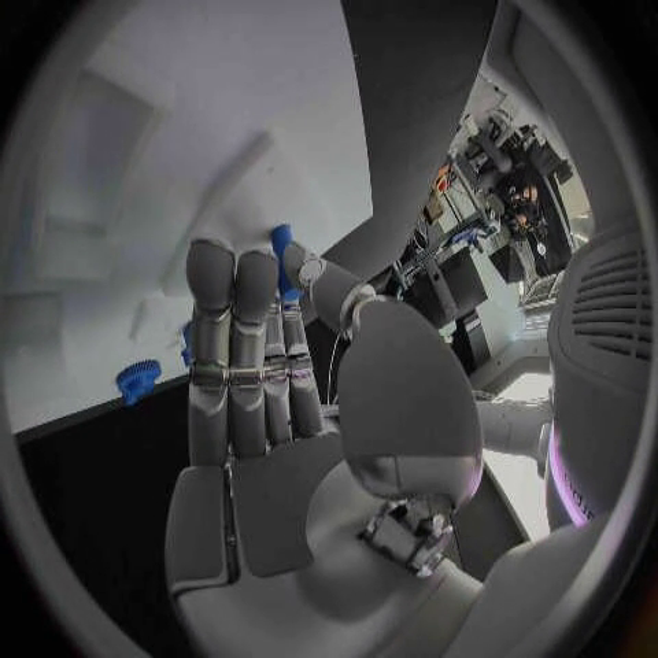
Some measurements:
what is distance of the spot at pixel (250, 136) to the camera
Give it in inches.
Approximately 2.5 inches.
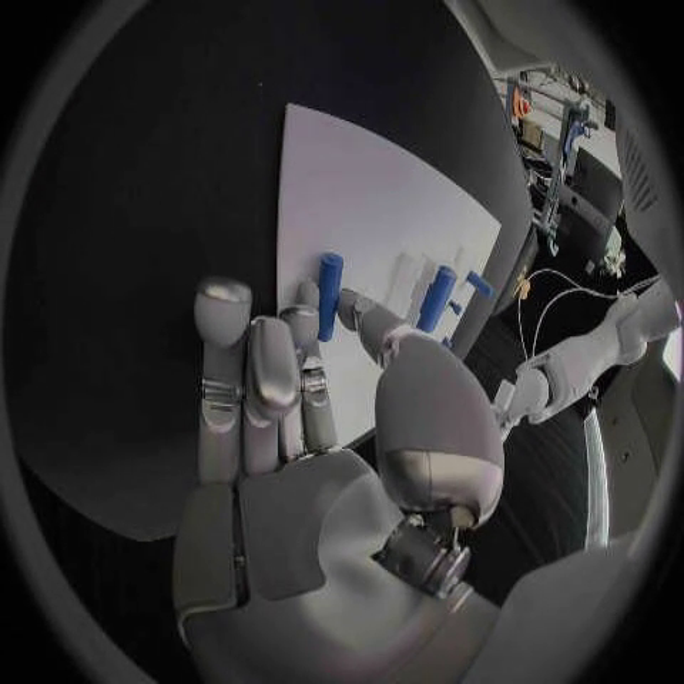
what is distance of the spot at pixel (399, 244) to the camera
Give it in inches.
Approximately 5.9 inches.
